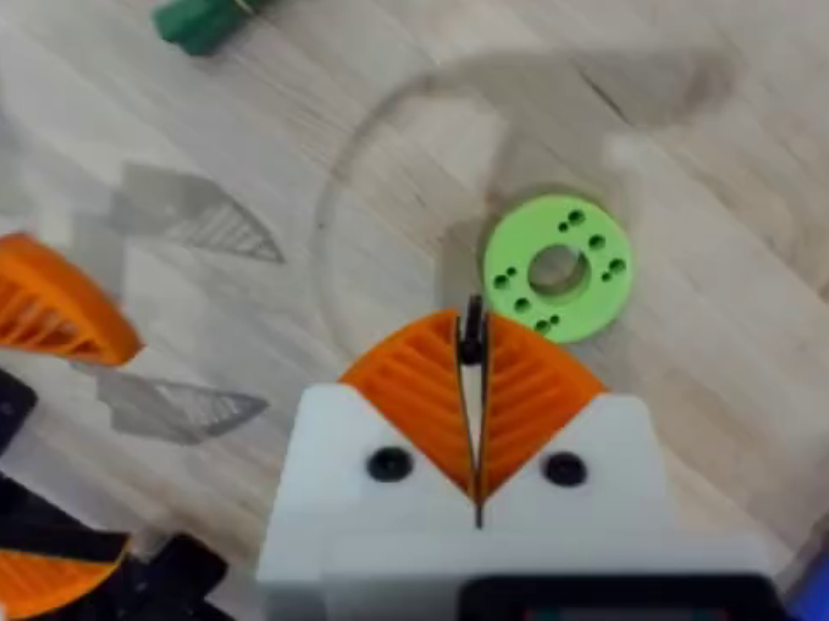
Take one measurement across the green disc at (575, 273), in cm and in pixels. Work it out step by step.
Real size ≈ 8.9 cm
Edge pixels: (495, 232), (626, 299)
Size in the image = sqrt((626 - 495)^2 + (299 - 232)^2) = 147 px
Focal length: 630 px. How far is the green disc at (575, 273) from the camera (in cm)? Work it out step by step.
Depth = focal length * real size / size in the image = 630 * 8.9 / 147 = 38.1 cm
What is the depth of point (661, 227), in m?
0.387
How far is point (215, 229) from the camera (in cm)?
38.7
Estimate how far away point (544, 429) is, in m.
0.157
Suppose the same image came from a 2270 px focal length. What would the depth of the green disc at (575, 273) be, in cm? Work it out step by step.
Depth = focal length * real size / size in the image = 2270 * 8.9 / 147 = 137.4 cm
